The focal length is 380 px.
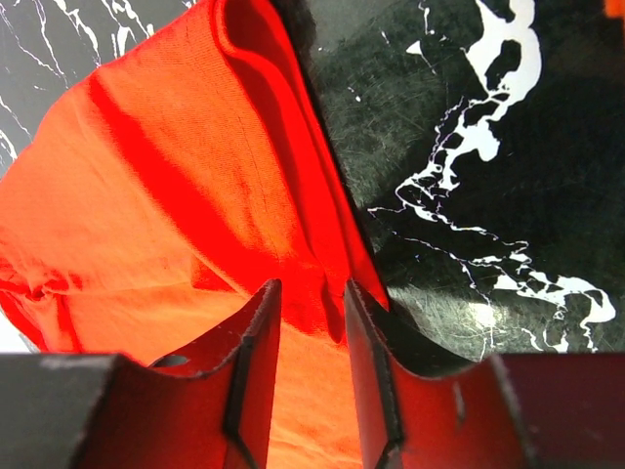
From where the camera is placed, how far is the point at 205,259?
167 millimetres

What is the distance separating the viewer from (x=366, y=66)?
0.368ft

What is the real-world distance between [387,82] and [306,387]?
0.163 metres

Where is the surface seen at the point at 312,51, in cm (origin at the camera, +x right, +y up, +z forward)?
(-0.1, 5.9, 11.9)

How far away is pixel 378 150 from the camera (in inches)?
4.83

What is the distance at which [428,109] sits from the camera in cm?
10.8

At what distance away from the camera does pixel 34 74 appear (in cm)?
22.1

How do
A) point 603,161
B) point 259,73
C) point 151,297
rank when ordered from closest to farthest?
point 603,161
point 259,73
point 151,297

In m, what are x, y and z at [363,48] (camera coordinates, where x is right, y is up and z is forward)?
(0.014, 0.055, 0.110)

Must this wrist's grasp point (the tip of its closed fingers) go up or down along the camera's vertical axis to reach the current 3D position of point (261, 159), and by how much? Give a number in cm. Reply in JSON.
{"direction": "up", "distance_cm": 4.8}

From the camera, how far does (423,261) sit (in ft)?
0.435

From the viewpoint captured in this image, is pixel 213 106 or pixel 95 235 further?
pixel 95 235

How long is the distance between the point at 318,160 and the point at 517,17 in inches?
2.71

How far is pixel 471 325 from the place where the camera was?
0.438ft

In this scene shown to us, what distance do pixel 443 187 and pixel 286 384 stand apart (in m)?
0.153

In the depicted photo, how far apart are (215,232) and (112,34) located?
0.099 metres

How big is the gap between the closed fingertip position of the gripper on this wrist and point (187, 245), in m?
0.061

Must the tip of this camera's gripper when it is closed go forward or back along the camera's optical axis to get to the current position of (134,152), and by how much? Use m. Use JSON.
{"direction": "forward", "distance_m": 0.023}

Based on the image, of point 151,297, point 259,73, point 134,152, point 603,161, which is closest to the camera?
point 603,161

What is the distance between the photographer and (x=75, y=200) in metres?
0.251

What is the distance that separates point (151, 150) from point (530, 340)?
0.167 meters

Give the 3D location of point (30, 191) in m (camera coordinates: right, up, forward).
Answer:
(-0.212, 0.035, 0.280)

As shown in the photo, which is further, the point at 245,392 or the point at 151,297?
the point at 151,297

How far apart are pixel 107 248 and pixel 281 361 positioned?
0.147 meters

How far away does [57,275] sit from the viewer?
13.54 inches

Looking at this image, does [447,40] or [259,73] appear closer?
[447,40]

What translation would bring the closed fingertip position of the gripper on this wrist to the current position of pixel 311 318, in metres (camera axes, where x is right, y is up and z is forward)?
(0.000, -0.013, 0.007)
